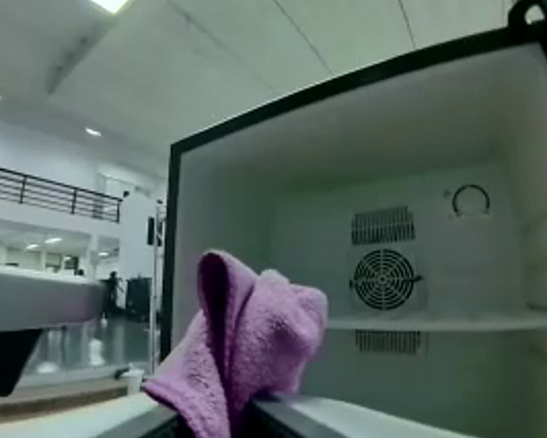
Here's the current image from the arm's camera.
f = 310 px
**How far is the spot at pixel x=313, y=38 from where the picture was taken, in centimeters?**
216 cm

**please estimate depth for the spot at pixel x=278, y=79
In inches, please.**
103 in

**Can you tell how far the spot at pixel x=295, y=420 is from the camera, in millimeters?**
78 mm

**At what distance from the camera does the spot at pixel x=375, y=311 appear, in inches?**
16 in

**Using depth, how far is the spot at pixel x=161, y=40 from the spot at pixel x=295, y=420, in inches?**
98 in

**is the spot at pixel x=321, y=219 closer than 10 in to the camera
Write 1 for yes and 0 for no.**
0

